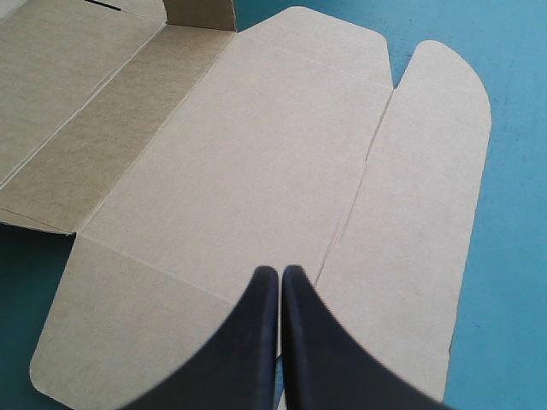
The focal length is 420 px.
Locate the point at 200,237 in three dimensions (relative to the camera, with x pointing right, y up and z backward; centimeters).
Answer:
(-5.8, -4.2, -33.8)

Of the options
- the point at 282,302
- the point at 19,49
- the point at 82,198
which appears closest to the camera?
the point at 282,302

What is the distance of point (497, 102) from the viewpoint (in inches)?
17.50

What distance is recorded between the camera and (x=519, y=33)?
519mm

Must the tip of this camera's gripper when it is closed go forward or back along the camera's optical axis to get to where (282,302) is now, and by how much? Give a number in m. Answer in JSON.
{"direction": "back", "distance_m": 0.021}

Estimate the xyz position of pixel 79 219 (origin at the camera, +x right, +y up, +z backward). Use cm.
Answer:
(-15.5, -2.8, -34.1)

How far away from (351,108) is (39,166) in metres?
0.30

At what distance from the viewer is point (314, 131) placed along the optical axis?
41.2 cm

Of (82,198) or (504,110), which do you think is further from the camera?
(504,110)

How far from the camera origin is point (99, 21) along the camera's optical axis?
19.55 inches

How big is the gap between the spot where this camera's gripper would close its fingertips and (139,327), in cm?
20.6

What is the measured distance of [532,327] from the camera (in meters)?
0.31

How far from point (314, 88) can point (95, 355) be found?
0.32m

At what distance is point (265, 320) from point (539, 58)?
0.54 meters

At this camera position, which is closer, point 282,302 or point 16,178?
point 282,302

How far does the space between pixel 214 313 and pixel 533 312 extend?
0.774 feet

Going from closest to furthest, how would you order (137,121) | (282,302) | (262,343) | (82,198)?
(262,343), (282,302), (82,198), (137,121)

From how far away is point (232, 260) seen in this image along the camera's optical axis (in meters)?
0.33

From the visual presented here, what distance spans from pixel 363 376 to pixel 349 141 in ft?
1.15

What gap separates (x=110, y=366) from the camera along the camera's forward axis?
0.28 metres

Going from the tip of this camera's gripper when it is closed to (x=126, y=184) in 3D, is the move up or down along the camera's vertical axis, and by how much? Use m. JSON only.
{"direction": "up", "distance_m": 0.032}

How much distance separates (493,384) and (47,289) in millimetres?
319

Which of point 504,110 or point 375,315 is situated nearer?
point 375,315

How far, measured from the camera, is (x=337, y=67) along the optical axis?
46.9 centimetres

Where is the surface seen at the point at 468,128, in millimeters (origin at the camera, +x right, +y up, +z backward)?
(194, 56, -421)

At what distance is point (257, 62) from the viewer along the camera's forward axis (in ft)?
1.53

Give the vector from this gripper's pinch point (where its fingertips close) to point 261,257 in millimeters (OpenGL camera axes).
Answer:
(-10, -25, -207)
